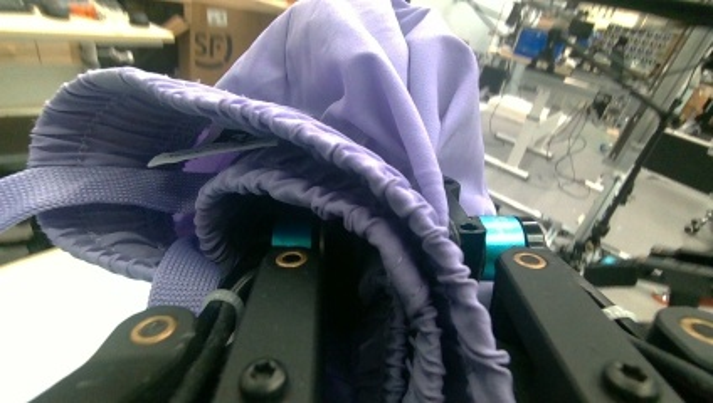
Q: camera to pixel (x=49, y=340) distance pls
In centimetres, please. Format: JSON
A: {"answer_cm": 26.2}
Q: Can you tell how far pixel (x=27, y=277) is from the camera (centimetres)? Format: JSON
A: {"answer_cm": 30.4}
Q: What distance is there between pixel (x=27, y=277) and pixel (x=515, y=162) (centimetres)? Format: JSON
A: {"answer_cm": 266.8}
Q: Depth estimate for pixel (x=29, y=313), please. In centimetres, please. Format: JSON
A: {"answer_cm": 27.7}
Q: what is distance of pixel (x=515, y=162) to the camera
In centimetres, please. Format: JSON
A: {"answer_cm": 255.6}
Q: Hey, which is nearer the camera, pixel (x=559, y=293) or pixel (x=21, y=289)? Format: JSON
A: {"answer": "pixel (x=559, y=293)"}
